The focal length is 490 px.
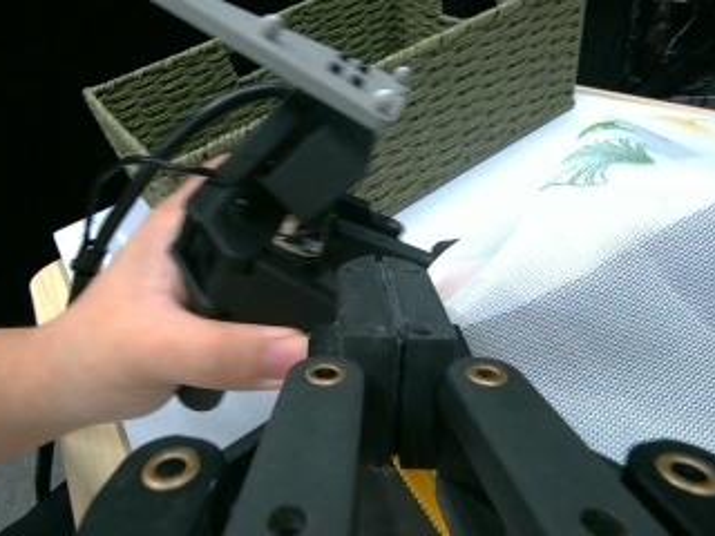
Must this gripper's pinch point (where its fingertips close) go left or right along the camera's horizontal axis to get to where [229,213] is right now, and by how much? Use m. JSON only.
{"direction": "left", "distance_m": 0.045}

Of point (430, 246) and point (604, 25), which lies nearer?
point (430, 246)

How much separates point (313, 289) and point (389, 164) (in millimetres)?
233

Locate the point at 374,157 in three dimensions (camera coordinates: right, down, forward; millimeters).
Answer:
(12, -81, 357)

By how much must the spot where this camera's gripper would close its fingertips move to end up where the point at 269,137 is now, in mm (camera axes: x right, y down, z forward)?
(-30, -45, 28)

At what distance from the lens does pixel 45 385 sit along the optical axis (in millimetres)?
177

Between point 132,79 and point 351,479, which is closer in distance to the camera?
point 351,479

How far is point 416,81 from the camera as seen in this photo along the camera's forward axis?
1.146ft

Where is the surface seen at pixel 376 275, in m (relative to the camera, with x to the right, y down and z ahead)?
(0.004, 0.002, 0.108)

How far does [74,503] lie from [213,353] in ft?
0.66

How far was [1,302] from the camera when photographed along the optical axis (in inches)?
40.93

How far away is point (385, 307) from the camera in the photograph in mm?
90

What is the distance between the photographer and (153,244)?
0.575 feet

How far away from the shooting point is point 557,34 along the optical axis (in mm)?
413

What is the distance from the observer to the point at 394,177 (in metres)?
0.38

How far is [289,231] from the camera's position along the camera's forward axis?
0.16 metres

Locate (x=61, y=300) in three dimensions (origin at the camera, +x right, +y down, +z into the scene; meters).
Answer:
(-0.272, 0.030, 0.432)

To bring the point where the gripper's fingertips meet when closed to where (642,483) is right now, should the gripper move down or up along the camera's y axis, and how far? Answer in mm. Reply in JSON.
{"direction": "down", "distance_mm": 18}

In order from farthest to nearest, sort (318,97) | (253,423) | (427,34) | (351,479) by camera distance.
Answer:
1. (427,34)
2. (253,423)
3. (318,97)
4. (351,479)

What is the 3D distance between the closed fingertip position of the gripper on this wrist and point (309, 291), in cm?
4.5

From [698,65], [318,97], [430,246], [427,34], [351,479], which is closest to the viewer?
[351,479]

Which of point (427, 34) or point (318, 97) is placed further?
point (427, 34)

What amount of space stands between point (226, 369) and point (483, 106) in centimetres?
33.1

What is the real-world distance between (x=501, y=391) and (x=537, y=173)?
36.8 cm

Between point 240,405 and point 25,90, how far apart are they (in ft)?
2.89

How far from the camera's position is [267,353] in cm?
15.0

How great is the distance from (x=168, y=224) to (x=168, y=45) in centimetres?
92.6
